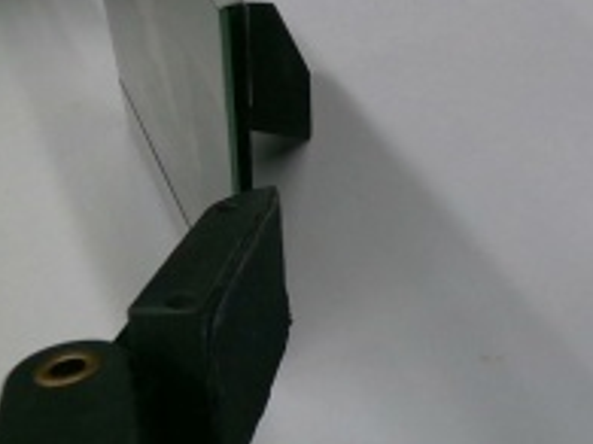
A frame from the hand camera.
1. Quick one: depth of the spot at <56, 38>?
39.4cm
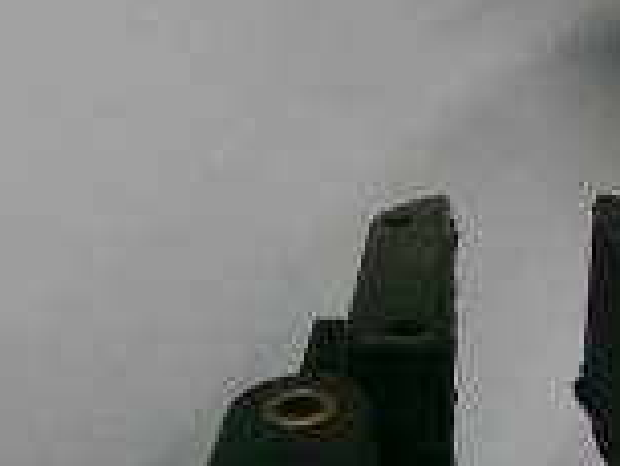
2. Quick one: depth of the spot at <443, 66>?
20.6cm
